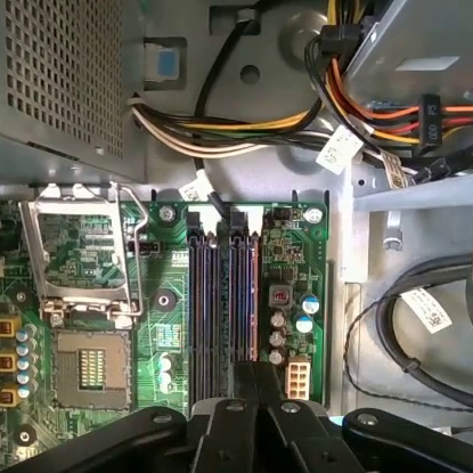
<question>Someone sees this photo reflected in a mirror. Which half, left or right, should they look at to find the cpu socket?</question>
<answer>Right.</answer>
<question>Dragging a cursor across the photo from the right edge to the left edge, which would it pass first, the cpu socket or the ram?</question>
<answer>The ram.</answer>
